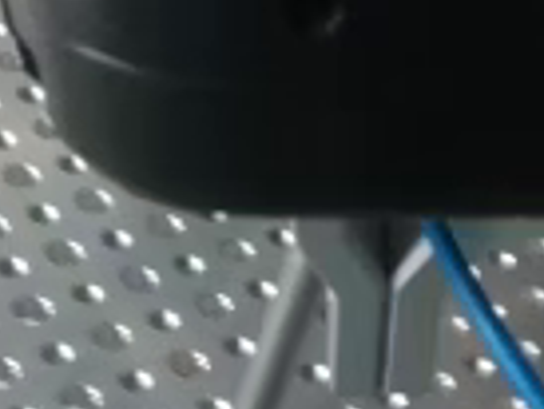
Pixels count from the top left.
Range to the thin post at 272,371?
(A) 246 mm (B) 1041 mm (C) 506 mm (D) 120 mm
A
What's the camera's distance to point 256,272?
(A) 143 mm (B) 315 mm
B
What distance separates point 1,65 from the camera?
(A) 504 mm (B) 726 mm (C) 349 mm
C
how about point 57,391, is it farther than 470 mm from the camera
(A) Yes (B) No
B
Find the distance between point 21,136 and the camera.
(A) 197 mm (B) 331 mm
B
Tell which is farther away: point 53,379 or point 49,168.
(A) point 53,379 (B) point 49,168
B
